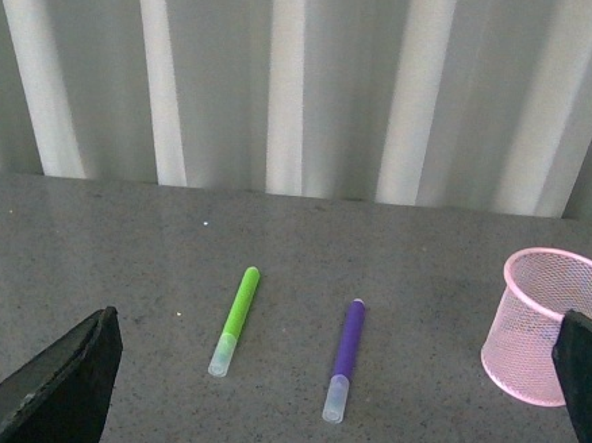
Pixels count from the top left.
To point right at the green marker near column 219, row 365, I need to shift 6.1 cm left and 25.5 cm down.
